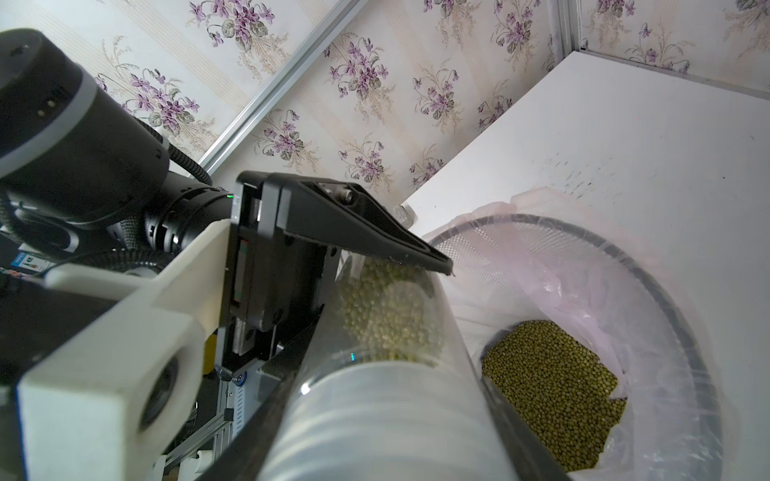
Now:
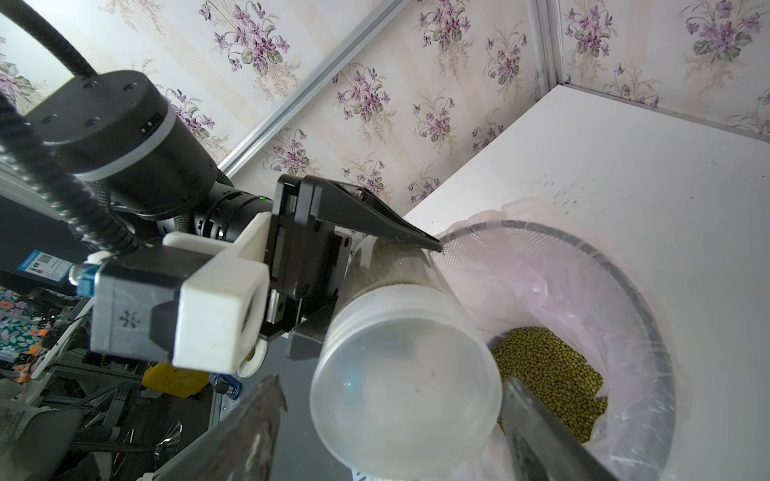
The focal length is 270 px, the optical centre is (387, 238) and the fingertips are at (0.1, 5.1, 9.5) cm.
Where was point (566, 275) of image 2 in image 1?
[585, 276]
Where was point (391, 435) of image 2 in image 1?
out of view
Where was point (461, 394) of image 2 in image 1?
out of view
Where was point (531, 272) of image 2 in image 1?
[543, 271]
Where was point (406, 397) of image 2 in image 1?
out of view
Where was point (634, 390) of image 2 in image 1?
[667, 424]
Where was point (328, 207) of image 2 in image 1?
[300, 217]
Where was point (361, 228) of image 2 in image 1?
[345, 245]
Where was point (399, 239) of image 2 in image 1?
[395, 259]
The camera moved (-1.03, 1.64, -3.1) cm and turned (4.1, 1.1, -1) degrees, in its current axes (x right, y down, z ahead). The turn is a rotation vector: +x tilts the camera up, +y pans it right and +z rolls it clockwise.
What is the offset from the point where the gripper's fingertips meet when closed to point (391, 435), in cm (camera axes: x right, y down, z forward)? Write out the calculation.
In image 1: out of view, so can't triangulate
Estimated depth: about 9.1 cm
Right of the camera: about 0.1 cm
Down from the camera: about 6.2 cm
Offset = (right, down, depth) - fingertips = (0.1, 6.2, 9.1) - (0.1, 5.1, 9.5) = (0.0, 1.1, -0.4) cm
Between the fingers? yes
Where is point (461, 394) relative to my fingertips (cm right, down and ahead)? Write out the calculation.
In image 1: out of view, so can't triangulate
Estimated depth: about 8.9 cm
Right of the camera: about 2.4 cm
Down from the camera: about 4.8 cm
Offset = (right, down, depth) - fingertips = (2.4, 4.8, 8.9) - (0.1, 5.1, 9.5) = (2.3, -0.3, -0.6) cm
Between the fingers? maybe
